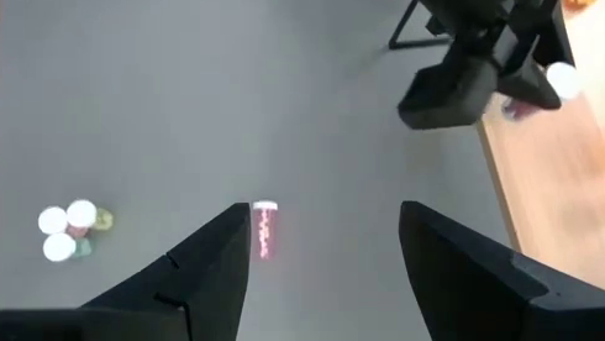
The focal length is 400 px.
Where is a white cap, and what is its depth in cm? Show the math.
Pixel: (58, 244)
Edges: (43, 247), (75, 247)
Apparent size = 75 - 43 = 32 px
Actual size ≈ 2.9 cm
Distance = focal length · actual size / apparent size = 400 · 2.9 / 32 = 36.2 cm
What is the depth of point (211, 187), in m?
0.47
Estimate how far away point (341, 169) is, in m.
0.49
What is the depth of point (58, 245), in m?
0.39
